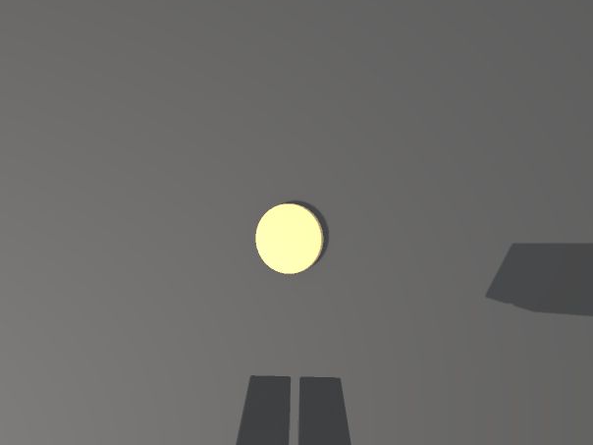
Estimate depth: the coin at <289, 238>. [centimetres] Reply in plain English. The depth is 16.4 cm.
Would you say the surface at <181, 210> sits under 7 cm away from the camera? no
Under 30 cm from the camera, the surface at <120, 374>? yes
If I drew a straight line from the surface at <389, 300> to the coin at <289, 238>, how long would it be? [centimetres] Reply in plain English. That's roughly 3.3 cm.
